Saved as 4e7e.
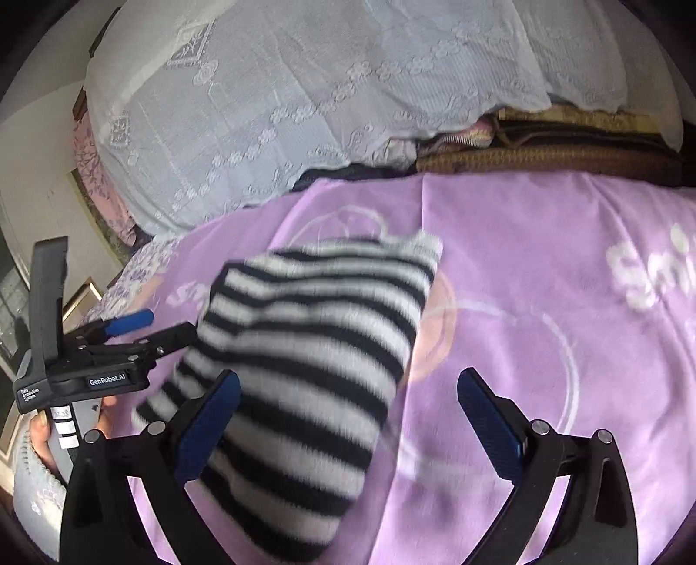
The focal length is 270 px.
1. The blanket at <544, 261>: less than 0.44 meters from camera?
yes
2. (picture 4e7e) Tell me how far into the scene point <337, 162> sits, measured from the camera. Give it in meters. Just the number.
0.561
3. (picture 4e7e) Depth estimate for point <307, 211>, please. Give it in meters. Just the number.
0.446
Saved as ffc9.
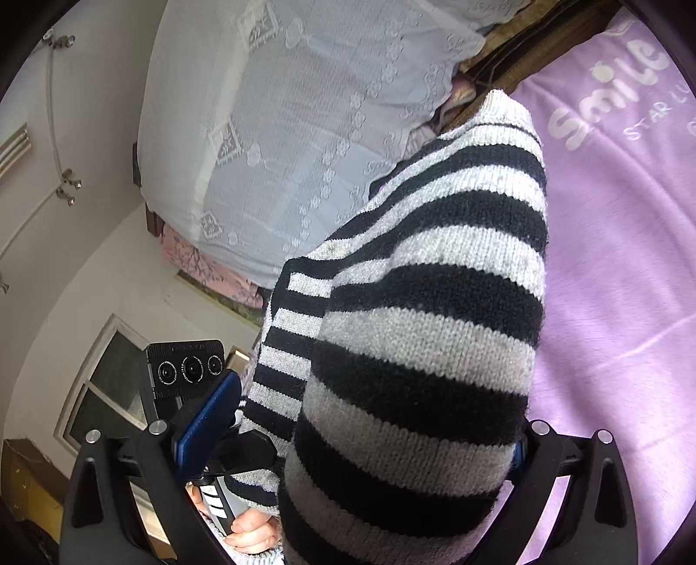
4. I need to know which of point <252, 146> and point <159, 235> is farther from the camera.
point <159, 235>
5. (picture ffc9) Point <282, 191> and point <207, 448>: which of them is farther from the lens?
point <282, 191>
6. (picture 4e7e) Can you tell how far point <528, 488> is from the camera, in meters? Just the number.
0.042
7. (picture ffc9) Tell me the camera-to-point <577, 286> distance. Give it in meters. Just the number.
0.125
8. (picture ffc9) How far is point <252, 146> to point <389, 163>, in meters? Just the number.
0.464
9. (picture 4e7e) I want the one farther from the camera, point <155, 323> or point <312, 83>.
point <312, 83>
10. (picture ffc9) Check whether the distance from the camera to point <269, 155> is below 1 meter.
yes
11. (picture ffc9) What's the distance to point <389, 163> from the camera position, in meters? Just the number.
0.697
